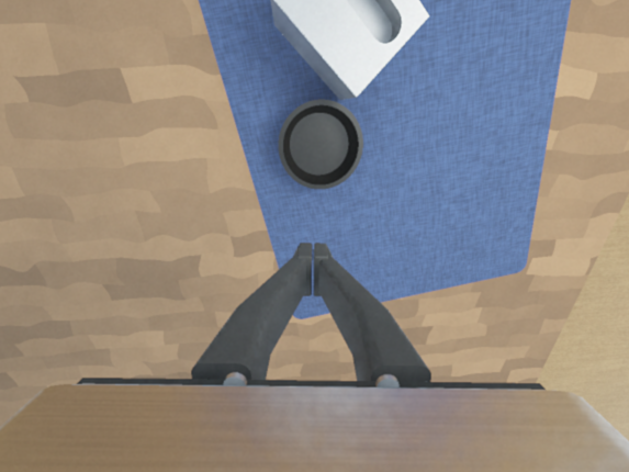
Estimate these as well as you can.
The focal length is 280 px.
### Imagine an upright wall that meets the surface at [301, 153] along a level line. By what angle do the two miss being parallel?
90 degrees

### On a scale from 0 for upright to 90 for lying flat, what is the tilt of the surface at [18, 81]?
90 degrees

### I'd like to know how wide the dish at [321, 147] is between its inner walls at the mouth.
0.06 meters

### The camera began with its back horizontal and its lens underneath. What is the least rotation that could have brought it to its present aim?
25 degrees

